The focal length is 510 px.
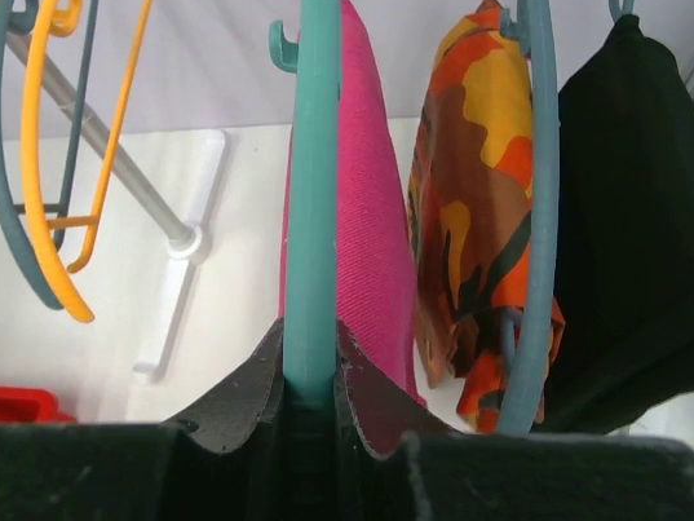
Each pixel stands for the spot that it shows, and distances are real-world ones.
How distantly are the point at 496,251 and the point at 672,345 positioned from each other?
3.83 inches

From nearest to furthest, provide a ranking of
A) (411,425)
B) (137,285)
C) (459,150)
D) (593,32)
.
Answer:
(411,425), (459,150), (593,32), (137,285)

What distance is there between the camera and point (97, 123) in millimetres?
459

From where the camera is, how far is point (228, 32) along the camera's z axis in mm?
611

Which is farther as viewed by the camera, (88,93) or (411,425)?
(88,93)

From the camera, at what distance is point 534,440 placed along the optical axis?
0.114 feet

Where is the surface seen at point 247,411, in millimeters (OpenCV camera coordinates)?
(-16, 24, 80)

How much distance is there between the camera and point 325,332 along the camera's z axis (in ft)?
0.335

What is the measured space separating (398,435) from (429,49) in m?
0.627

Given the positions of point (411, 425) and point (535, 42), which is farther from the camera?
point (535, 42)

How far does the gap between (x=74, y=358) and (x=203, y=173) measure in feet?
0.975

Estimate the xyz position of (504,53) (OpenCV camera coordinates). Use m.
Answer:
(0.105, -0.139, 0.342)

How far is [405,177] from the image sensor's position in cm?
68.2

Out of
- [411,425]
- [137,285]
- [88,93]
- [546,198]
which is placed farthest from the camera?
[88,93]

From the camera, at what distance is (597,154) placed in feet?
1.102

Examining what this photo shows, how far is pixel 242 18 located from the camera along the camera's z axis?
593mm

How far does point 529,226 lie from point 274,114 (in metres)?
0.532

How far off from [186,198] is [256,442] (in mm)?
693

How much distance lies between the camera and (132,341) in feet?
2.035

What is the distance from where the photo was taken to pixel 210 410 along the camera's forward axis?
8.0 centimetres

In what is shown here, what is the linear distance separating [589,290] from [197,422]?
0.300 metres

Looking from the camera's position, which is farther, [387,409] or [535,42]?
[535,42]

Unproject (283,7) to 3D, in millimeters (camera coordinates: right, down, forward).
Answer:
(-73, -292, 577)
